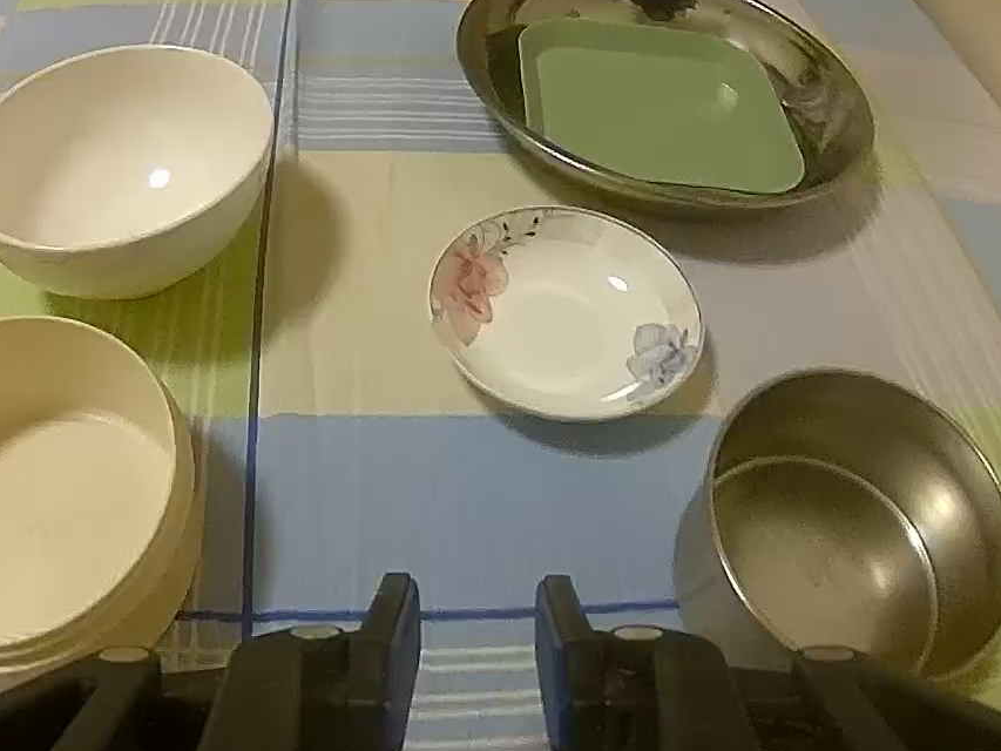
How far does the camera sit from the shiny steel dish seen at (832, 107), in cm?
41.8 centimetres.
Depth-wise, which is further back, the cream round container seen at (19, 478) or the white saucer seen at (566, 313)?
The white saucer.
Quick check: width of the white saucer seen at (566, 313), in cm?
10.6 centimetres.
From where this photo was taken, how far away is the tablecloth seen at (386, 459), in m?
0.304 metres.
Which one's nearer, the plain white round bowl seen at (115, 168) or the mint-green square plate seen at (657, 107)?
The plain white round bowl.
